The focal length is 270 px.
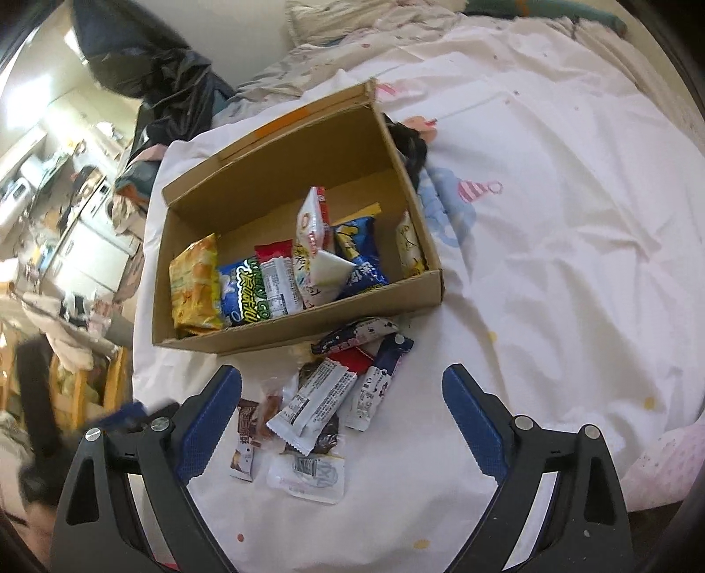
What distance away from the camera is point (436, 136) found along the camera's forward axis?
1.050 ft

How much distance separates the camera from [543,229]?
0.662 ft

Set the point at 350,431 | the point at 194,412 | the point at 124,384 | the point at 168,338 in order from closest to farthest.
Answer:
the point at 194,412, the point at 350,431, the point at 168,338, the point at 124,384

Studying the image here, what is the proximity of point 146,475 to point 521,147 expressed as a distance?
0.398 meters

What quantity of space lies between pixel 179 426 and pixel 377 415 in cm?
17.0

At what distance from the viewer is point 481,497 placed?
0.134m

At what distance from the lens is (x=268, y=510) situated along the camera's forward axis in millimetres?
190

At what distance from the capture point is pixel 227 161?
415 millimetres

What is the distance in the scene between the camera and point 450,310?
221 millimetres

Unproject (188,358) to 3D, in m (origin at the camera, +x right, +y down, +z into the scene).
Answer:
(-0.212, 0.091, 0.326)

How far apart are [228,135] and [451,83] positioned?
1.930 ft

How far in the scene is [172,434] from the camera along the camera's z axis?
2.50 inches

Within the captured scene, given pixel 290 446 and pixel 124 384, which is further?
pixel 124 384

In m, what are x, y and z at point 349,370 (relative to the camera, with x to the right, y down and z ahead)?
(0.007, 0.066, 0.224)

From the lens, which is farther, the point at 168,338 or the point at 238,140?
the point at 238,140

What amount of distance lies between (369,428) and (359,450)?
0.068 ft

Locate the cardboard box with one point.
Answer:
[309,324]

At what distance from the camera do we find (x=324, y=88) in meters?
0.640
